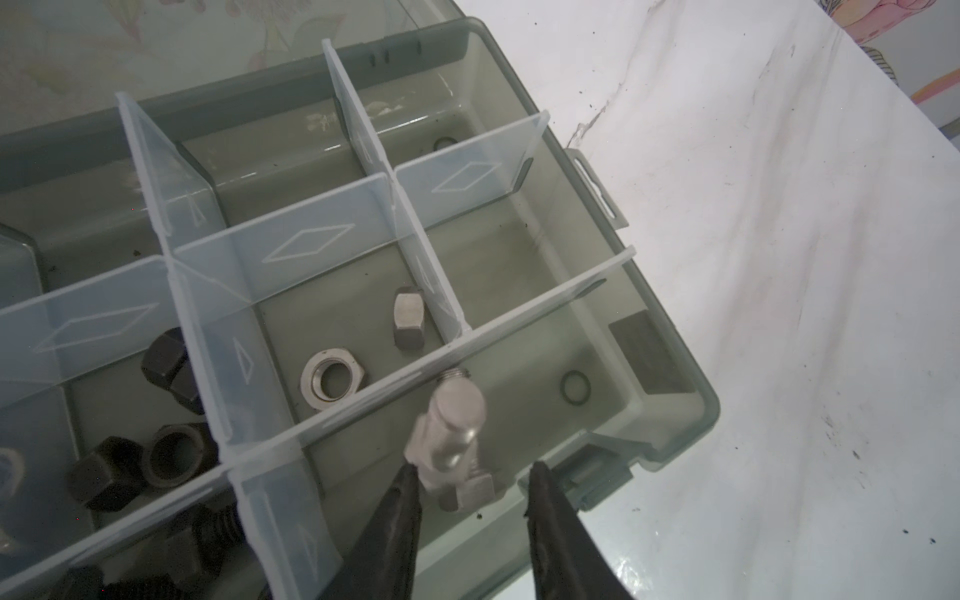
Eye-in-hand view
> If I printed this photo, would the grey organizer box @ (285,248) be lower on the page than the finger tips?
no
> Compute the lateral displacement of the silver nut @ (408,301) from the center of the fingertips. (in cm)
left 2.7 centimeters
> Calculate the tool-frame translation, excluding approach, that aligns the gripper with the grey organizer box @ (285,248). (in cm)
left 7.2 centimeters, up 4.3 centimeters
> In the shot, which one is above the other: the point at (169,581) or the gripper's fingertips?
the gripper's fingertips
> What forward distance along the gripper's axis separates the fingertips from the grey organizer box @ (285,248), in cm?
6.2 centimeters
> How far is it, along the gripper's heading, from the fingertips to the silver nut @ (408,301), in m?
0.064 meters
